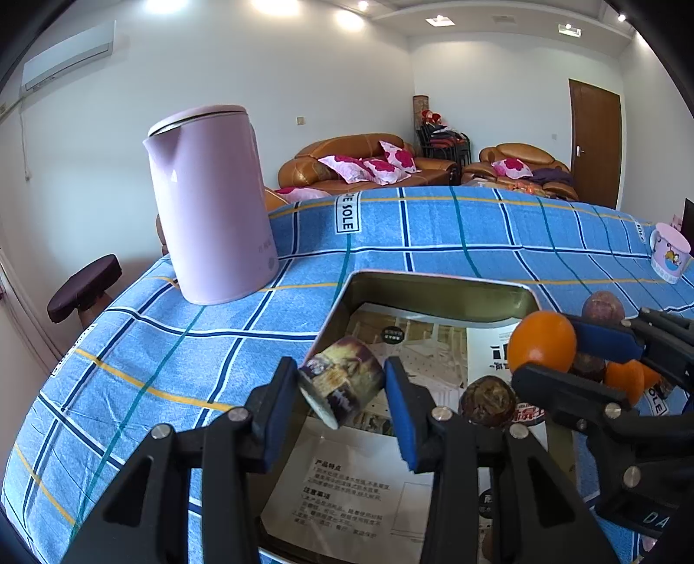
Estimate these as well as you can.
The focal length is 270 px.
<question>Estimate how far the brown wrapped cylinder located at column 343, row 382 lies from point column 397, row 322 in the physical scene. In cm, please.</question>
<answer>12.7 centimeters.</answer>
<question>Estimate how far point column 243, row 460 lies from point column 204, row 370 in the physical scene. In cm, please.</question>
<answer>16.7 centimeters.</answer>
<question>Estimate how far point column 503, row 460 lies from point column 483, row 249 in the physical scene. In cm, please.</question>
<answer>31.3 centimeters.</answer>
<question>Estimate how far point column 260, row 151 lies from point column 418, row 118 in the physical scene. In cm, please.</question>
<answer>281.3 centimeters.</answer>
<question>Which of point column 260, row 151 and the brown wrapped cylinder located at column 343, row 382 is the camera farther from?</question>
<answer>Point column 260, row 151.</answer>
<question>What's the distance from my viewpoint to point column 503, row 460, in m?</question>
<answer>0.057 meters.</answer>
